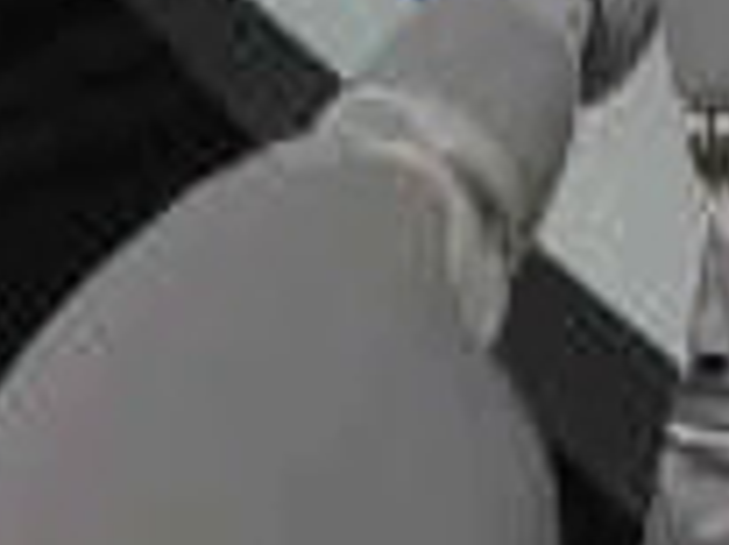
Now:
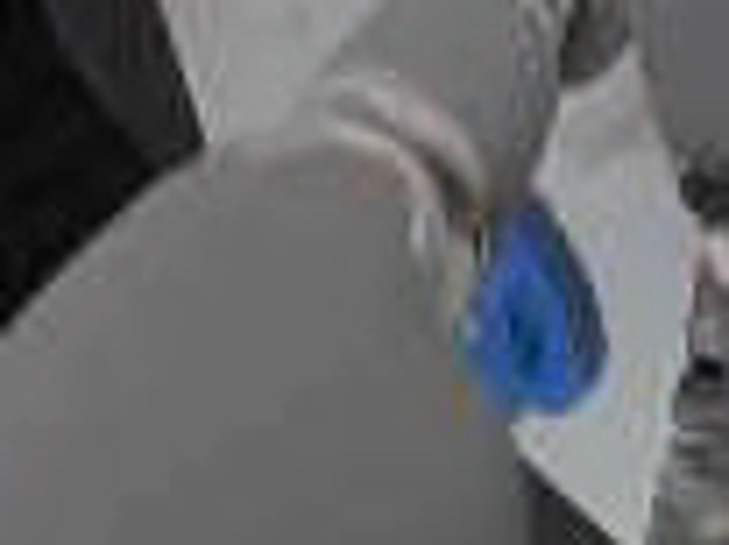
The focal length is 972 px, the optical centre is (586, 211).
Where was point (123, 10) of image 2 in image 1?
out of view
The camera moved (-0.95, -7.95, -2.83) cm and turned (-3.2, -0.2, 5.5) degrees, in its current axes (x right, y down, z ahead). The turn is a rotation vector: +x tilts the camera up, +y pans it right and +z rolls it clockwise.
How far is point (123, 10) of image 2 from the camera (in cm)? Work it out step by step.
Match in image 1: out of view, so can't triangulate
Depth by eye ≈ 47.5 cm
